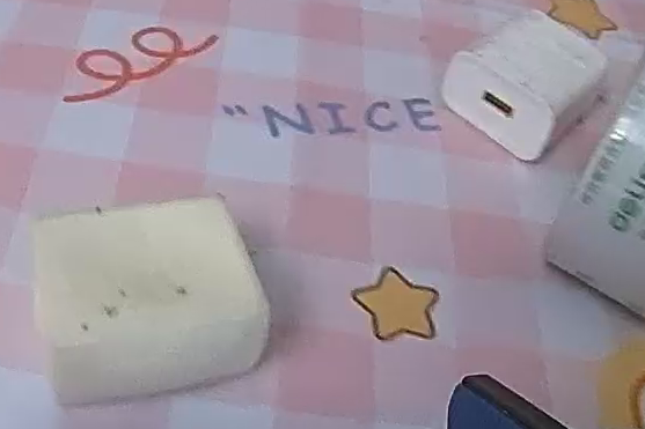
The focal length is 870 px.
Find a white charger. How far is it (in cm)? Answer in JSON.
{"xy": [528, 78], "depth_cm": 28.5}
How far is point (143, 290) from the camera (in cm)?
20.7
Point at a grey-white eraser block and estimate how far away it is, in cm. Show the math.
Position in the image: (148, 297)
Opposite edges: (36, 314), (259, 282)
Size in pixels = √((259 − 36)² + (314 − 282)²) = 225 px
Real size ≈ 5.5 cm
Depth = focal length × real size ÷ size in pixels = 870 × 5.5 ÷ 225 = 21.3 cm
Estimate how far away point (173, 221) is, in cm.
22.2
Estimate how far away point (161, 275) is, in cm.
21.0
